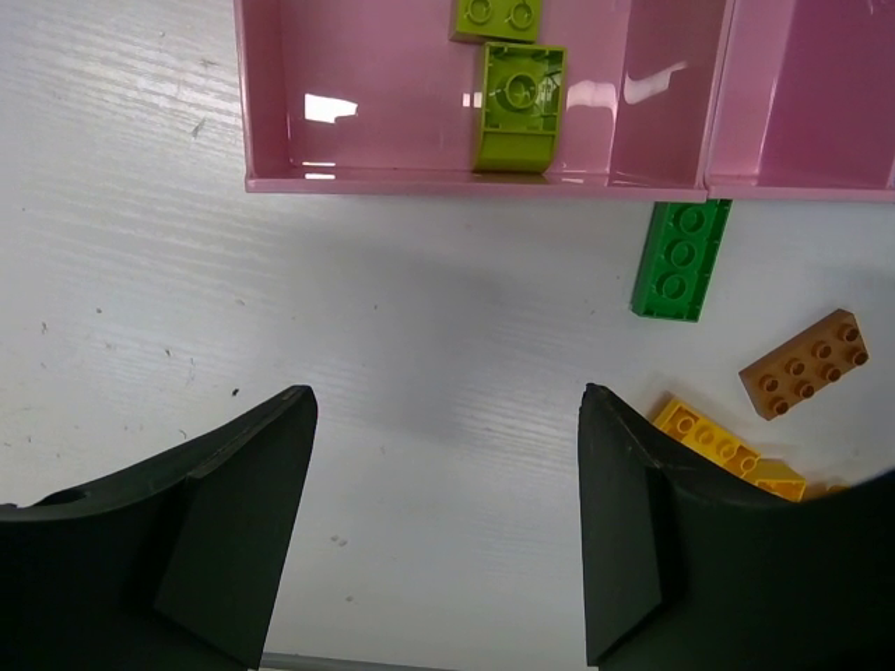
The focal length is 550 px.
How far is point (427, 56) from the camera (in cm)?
22.2
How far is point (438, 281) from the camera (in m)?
0.256
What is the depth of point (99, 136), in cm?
21.7
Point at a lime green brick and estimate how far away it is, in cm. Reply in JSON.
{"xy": [523, 87], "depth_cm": 21.4}
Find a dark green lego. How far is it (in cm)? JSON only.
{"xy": [685, 229], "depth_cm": 25.9}
